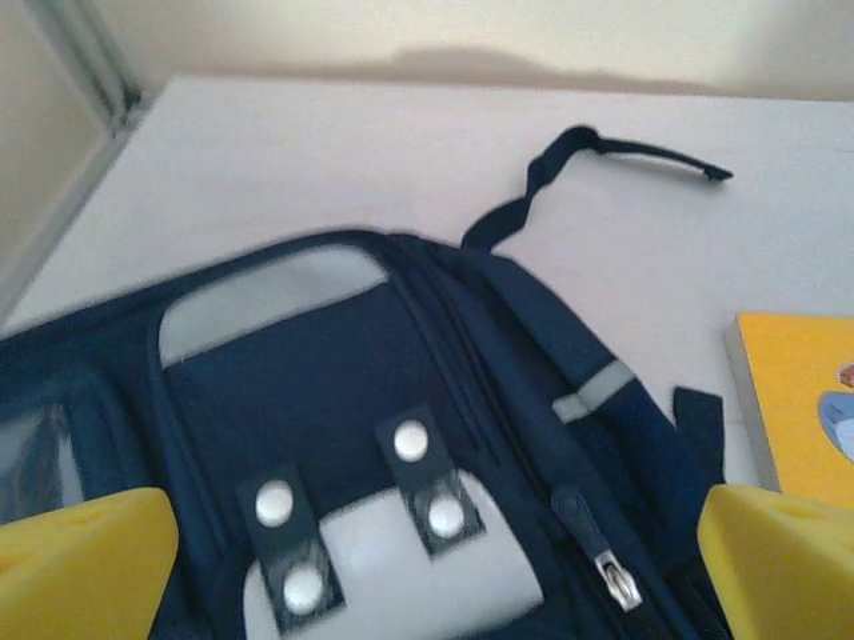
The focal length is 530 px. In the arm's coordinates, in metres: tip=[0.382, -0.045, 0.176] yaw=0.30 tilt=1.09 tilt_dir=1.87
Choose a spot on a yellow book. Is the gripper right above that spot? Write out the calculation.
Yellow book: at (793, 360)
Going straight down, the gripper lands at: (441, 611)
Error right in the picture: about 0.185 m
Error up in the picture: about 0.114 m
Picture right, in the arm's axes = (cos(yaw), sin(yaw)) = (cos(0.30), sin(0.30)) = (0.955, 0.296)
Picture up, in the arm's axes = (-sin(yaw), cos(yaw)) = (-0.296, 0.955)
Move = error right * picture right + error up * picture up = 0.185 * (0.955, 0.296) + 0.114 * (-0.296, 0.955) = (0.143, 0.164) m
Goal = tip + move = (0.382, -0.045) + (0.143, 0.164) = (0.525, 0.119) m
Distance to move = sqrt(0.143^2 + 0.164^2) = 0.218 m
Lined up (within 0.02 m)? 0.218 >= 0.02, so no
